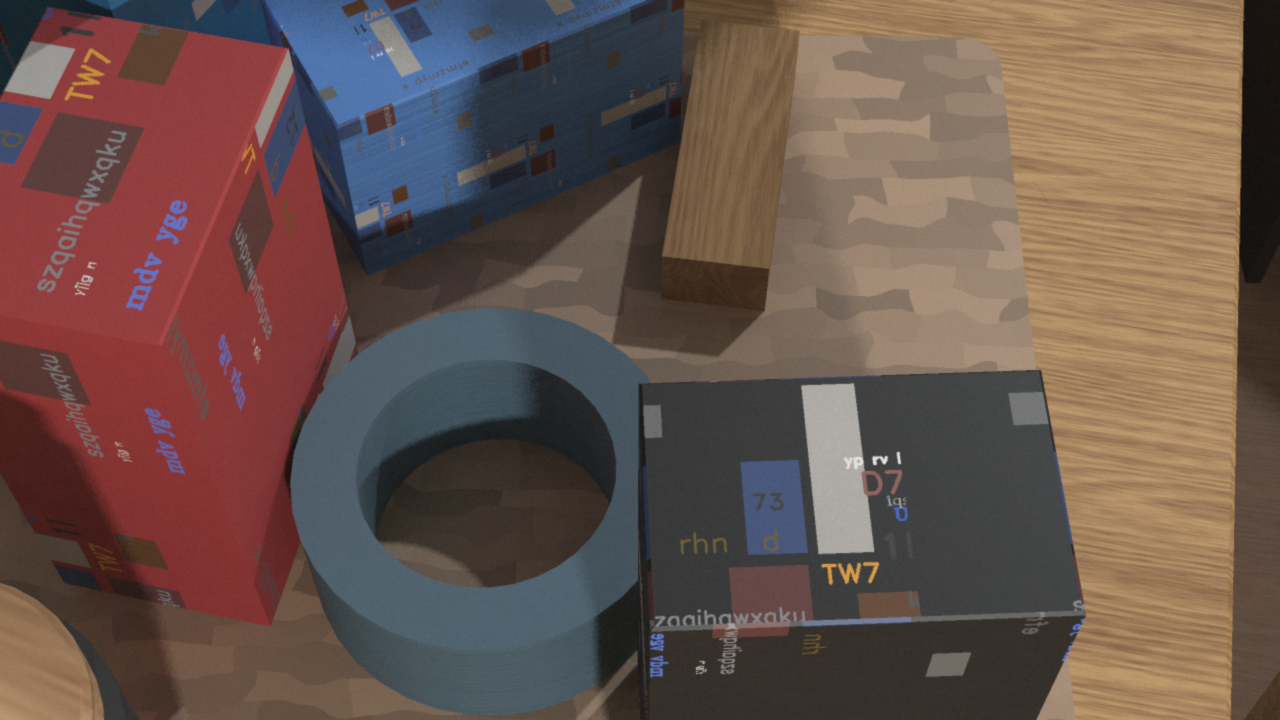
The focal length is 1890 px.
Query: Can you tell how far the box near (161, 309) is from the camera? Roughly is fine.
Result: 447 millimetres.
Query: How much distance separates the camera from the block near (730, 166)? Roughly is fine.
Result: 641 millimetres.
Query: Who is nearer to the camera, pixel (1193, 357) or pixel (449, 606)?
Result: Pixel (449, 606).
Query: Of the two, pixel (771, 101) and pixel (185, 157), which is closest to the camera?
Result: Pixel (185, 157).
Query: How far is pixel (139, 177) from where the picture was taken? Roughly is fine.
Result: 469 millimetres.
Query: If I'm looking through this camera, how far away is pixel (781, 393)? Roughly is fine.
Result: 432 millimetres.
